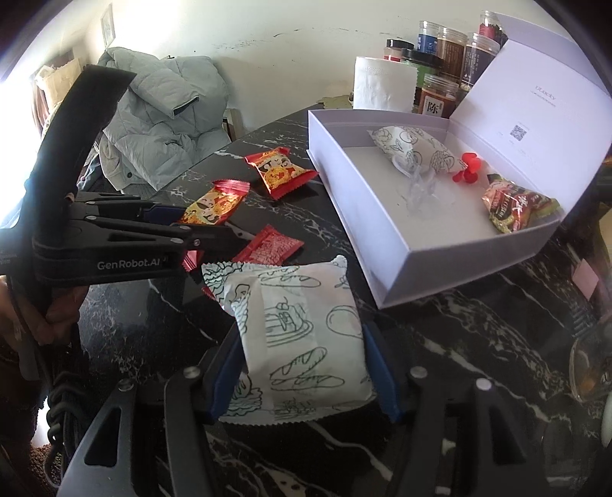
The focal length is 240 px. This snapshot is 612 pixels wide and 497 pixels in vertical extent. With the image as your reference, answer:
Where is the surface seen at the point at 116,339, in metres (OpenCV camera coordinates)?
(-0.151, 0.060, 0.138)

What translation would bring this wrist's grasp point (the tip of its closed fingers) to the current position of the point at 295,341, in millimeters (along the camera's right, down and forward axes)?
(-4, -3, -30)

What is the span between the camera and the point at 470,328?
137 millimetres

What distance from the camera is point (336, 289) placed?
11.8 centimetres

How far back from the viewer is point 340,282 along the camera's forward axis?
4.78 inches

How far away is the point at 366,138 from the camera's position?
272mm

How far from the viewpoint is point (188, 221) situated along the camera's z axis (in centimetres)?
17.1

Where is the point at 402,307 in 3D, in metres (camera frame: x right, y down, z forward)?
(0.069, 0.030, 0.151)

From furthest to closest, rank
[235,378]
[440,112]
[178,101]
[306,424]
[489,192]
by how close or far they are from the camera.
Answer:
1. [178,101]
2. [440,112]
3. [489,192]
4. [306,424]
5. [235,378]

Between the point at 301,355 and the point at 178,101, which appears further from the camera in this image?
the point at 178,101

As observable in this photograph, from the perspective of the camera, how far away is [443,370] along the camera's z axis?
0.122m

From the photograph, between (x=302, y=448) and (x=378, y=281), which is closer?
(x=302, y=448)

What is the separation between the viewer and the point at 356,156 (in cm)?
26.5

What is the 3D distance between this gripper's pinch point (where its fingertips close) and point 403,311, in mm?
71

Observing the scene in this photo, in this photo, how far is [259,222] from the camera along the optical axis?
0.204m

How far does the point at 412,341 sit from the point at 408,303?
1.10 inches

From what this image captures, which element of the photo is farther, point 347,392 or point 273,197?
point 273,197

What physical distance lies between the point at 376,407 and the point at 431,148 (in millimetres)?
258

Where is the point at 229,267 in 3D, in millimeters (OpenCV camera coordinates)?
(-42, 1, 128)

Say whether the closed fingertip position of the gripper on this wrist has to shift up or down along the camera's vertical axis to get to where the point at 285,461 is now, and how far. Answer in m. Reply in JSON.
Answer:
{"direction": "down", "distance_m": 0.073}

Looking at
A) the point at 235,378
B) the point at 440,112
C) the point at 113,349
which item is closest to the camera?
the point at 235,378

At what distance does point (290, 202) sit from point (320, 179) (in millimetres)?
51

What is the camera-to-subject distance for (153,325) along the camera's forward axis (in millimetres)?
147

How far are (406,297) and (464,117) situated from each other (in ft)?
0.975

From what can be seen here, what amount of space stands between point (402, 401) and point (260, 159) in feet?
0.787

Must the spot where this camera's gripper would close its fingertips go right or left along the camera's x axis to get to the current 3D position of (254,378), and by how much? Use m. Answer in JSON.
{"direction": "left", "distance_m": 0.022}

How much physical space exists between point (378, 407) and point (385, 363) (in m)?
0.057
